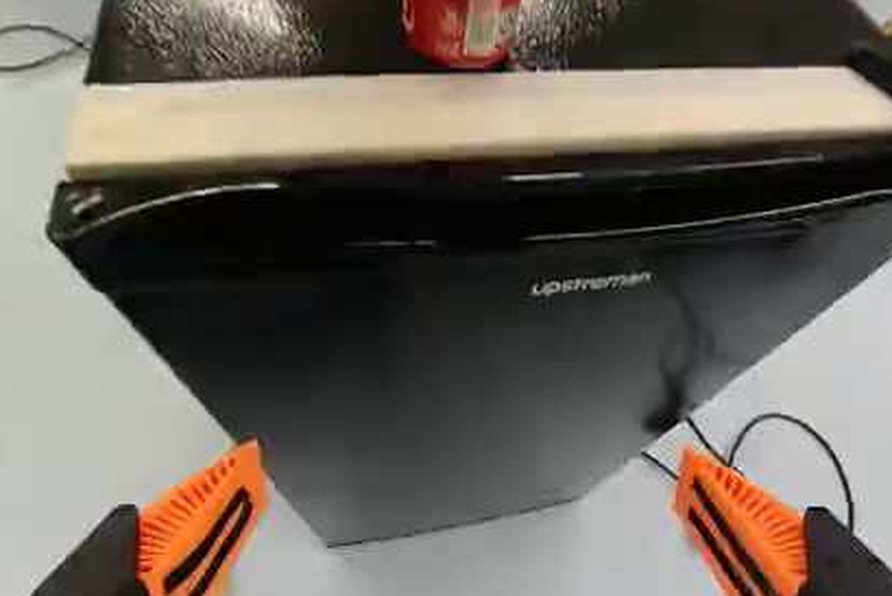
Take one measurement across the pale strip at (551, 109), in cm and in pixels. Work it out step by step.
Actual size ≈ 42.4 cm
Endpoints: (71, 132), (883, 94)
Size in the image = √((883 - 71)² + (132 - 94)²) = 813 px
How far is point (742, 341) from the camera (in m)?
0.427
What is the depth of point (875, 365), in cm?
122.8
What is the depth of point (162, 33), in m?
0.257
